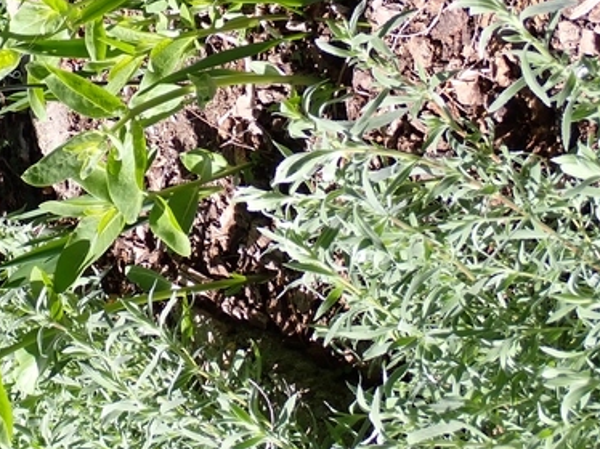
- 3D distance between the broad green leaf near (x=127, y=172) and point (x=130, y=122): 4.6 cm
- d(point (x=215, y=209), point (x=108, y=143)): 28.6 cm
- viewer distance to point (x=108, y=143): 116.2 cm
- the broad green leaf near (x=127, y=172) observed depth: 112.3 cm
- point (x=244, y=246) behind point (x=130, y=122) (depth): 24.7 cm
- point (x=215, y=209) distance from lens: 142.1 cm
